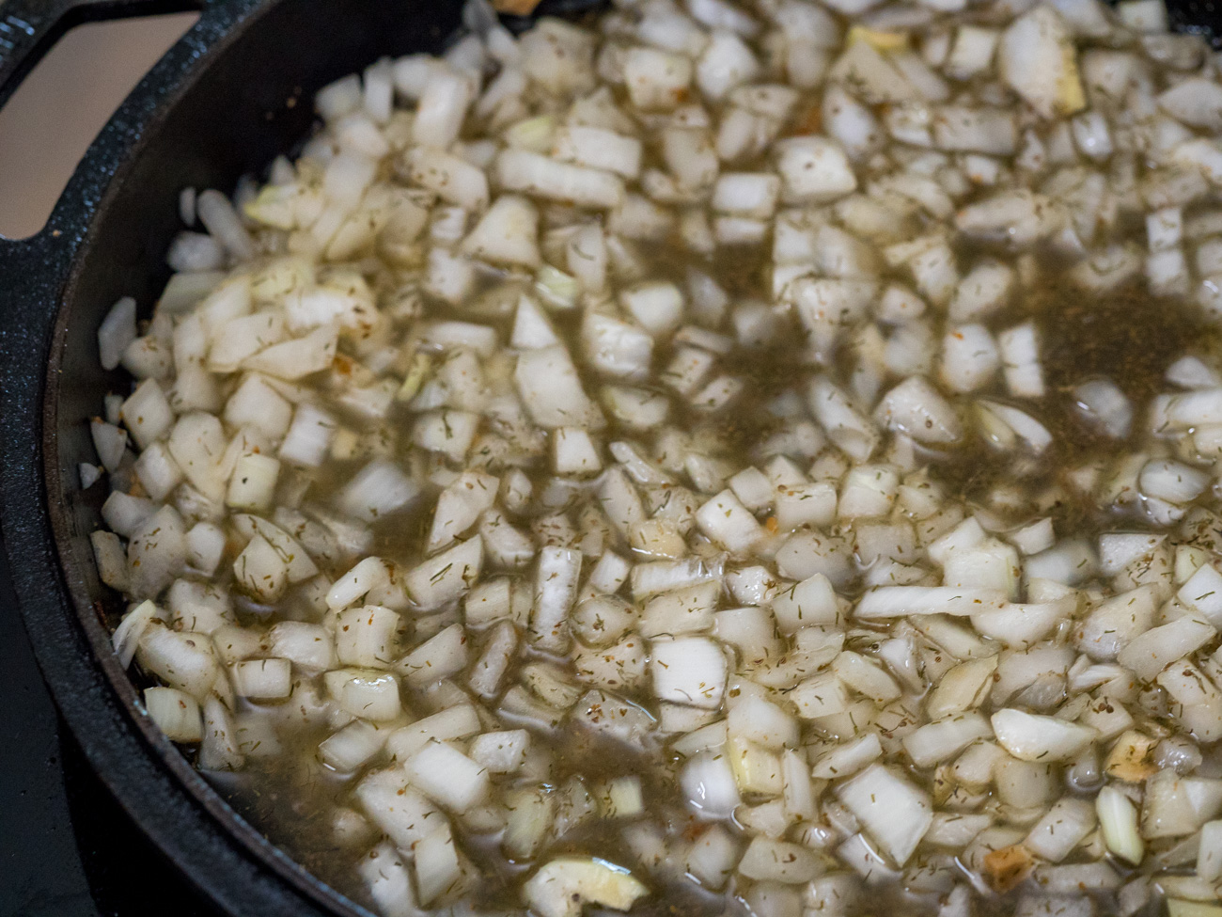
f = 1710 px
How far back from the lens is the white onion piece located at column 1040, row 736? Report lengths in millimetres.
254mm.
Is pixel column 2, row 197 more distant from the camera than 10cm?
Yes.
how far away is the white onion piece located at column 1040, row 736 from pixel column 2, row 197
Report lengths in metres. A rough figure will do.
0.22m.
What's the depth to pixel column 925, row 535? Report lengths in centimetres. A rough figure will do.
28cm.
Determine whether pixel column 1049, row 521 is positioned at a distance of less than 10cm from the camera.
No.
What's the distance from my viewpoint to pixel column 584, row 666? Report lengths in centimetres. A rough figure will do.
27cm.
